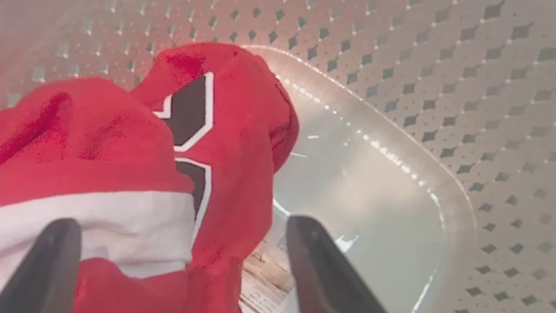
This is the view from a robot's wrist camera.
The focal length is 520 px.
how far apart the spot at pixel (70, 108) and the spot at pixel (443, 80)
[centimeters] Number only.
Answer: 15.9
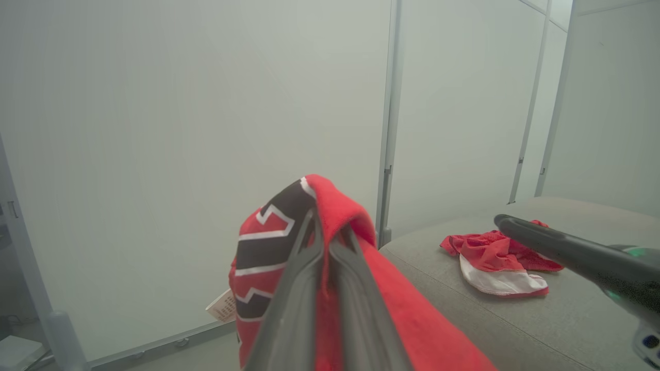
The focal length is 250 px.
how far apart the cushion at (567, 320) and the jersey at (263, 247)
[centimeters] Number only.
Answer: 52.8
